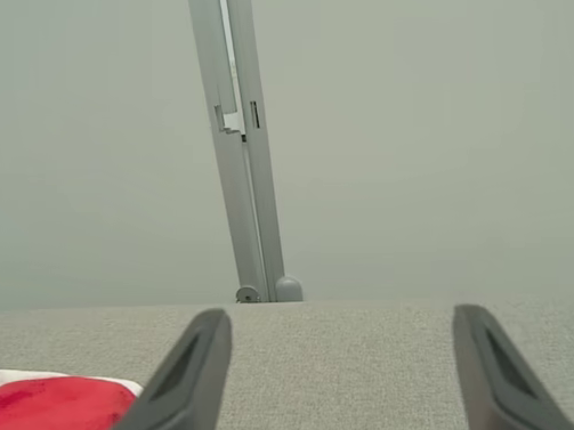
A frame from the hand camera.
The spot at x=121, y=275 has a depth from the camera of 87.5 cm.
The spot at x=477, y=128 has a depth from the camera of 72.9 cm.
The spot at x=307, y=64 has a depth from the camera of 74.3 cm.
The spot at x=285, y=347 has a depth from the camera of 42.8 cm.
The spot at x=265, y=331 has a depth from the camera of 46.0 cm.
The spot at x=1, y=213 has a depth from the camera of 87.2 cm.
